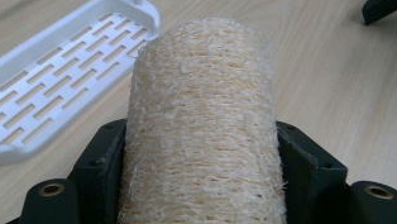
Depth-wise, of the point at (x=359, y=7) and the loofah roll at (x=201, y=148), the nearer is the loofah roll at (x=201, y=148).
The picture puts the point at (x=36, y=56) at a depth of 19.0 cm.
Behind the point at (x=23, y=62), at a greater camera distance, sits the point at (x=144, y=29), by 4.2 cm.
The point at (x=354, y=46) lies at roughly 25.2 cm from the camera.
The distance between the lens and the point at (x=326, y=58) is 23.8 cm.
The straight-line distance between the loofah roll at (x=201, y=148) and the point at (x=354, y=46) is 24.3 cm.
